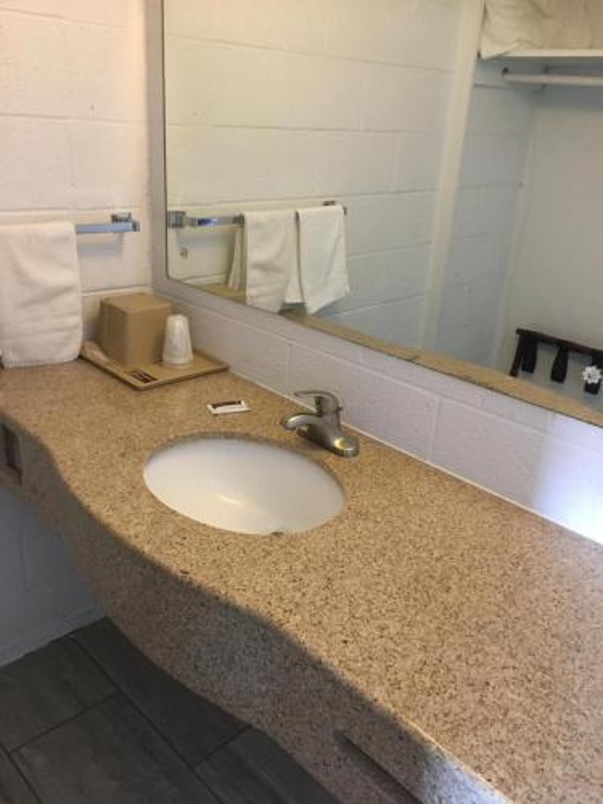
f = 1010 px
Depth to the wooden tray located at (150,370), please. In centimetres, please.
231.8 centimetres
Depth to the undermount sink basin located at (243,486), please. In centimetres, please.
209.6 centimetres
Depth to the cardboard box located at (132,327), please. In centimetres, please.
230.8 centimetres
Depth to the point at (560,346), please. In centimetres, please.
178.9 centimetres
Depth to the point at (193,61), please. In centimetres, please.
230.5 centimetres
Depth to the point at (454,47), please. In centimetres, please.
187.6 centimetres
